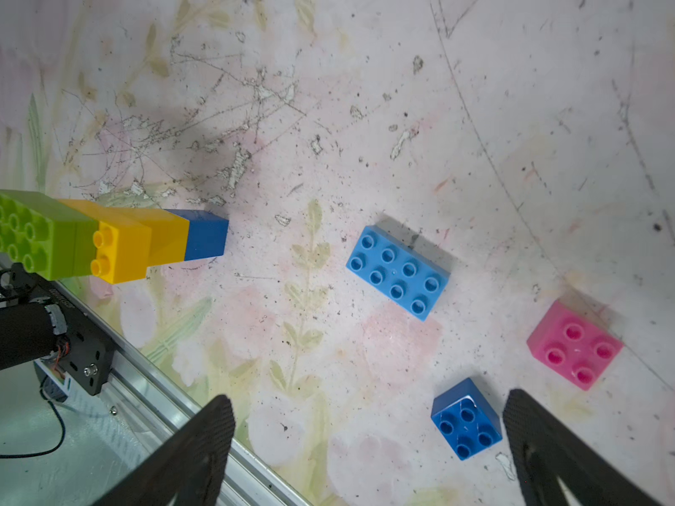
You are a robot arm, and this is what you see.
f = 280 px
If the green brick @ [38, 230] were pushed directly away from the centre of the photo, which way would it move in the image, left or right?
Left.
To slide the pink brick @ [576, 348] to the nearest side edge of the photo, which way should it move, left or right?
Right.
Suppose someone mistakenly exchanged the positions of the dark blue brick @ [463, 415] and the yellow block @ [122, 236]. Would the dark blue brick @ [463, 415] end up on the left or right of the yellow block @ [122, 236] from this camera's view?
Left.
If the yellow block @ [122, 236] were in the middle of the frame, which direction, right or left, would the camera turn to put the pink brick @ [576, 348] there instead?
Right.
If someone wants to set a spoon beside the dark blue brick @ [463, 415] on the same side as the gripper, which side, left or right, in the camera's view should they use?
Left.
